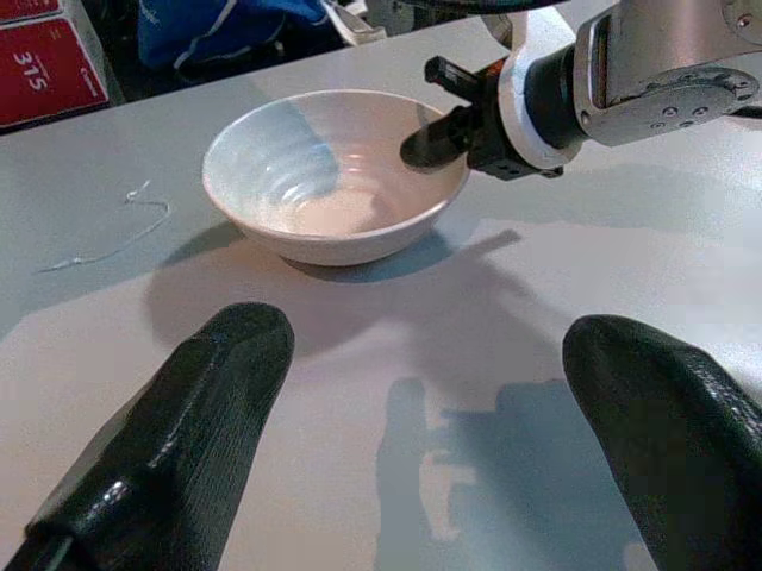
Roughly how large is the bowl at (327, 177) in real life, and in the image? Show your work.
Actual size ≈ 15.3 cm
Edge pixels: (204, 177), (466, 177)
Size in pixels = 466 - 204 = 262 px
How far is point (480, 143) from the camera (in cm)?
26.2
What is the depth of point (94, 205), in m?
0.405
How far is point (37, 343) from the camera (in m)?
0.293
